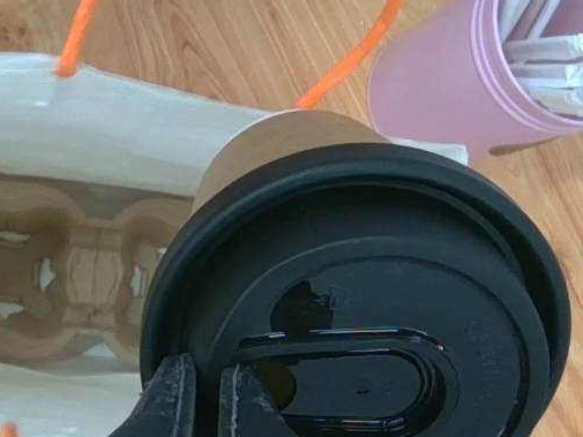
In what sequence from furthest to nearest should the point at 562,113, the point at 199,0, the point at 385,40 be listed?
the point at 385,40, the point at 199,0, the point at 562,113

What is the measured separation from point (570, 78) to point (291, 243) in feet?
0.955

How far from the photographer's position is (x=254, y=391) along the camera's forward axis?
116 millimetres

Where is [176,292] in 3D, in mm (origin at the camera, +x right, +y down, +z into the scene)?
(-23, 14, 142)

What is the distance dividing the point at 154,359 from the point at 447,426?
5.8cm

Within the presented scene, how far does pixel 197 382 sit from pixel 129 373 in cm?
38.3

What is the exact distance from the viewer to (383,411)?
0.474ft

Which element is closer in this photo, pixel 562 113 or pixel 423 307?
pixel 423 307

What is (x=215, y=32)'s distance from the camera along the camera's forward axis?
52.8cm

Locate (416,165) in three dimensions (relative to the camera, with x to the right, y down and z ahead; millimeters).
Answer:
(22, -9, 137)

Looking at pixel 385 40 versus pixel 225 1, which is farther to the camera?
pixel 385 40

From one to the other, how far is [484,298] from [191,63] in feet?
1.358

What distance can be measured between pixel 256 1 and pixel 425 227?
1.432ft

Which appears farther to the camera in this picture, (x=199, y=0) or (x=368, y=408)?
(x=199, y=0)

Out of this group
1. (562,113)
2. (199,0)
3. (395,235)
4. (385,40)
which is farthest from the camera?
(385,40)

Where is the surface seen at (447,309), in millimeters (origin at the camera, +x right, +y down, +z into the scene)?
(28, 17, 139)

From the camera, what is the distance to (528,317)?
13.9 cm

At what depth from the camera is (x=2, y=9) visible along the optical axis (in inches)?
19.03

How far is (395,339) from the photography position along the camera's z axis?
13.7cm

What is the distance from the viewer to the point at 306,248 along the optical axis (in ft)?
0.429

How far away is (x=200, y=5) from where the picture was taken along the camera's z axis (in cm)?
52.7

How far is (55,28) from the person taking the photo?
0.493m

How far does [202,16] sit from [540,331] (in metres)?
0.432
